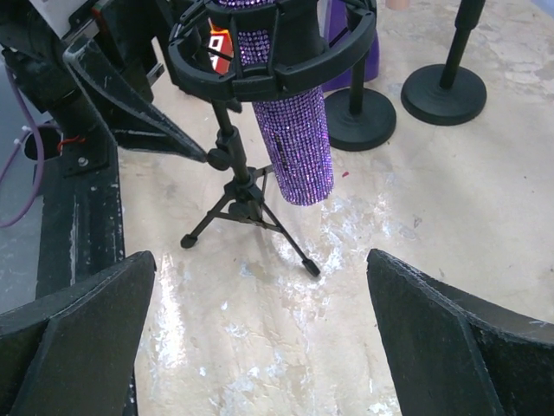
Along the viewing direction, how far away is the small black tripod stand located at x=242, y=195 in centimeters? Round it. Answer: 37 cm
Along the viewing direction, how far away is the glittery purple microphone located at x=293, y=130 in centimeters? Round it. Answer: 20 cm
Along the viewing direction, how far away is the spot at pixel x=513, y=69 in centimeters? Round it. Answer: 55 cm
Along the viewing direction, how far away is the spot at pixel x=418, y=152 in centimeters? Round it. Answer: 49 cm
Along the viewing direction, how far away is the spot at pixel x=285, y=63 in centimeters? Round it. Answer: 15 cm
